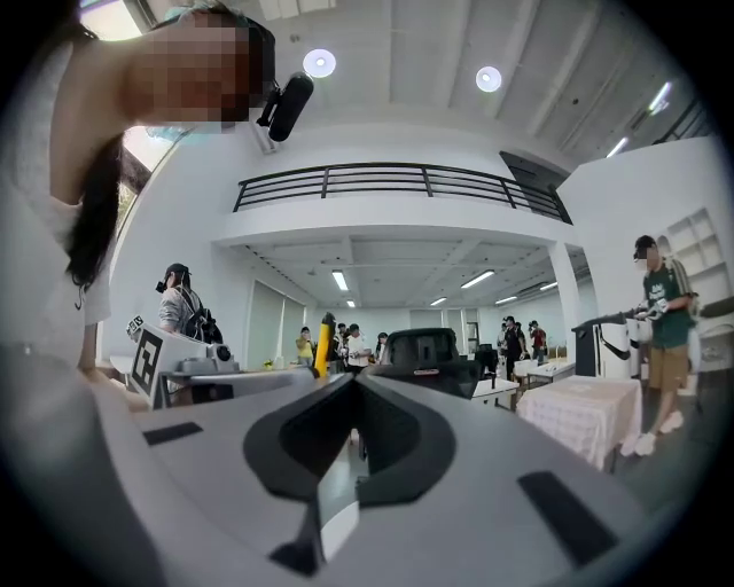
Could you estimate how far pixel (387,218) is from the camera? Answer: 6.2 feet
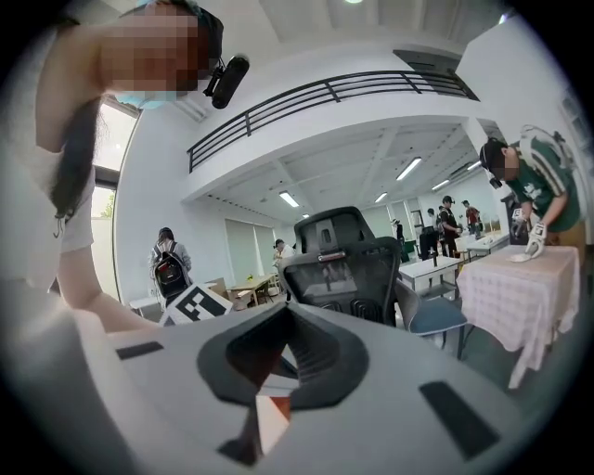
Could you estimate how far pixel (331,158) is from the camera? Answer: 7.8 feet
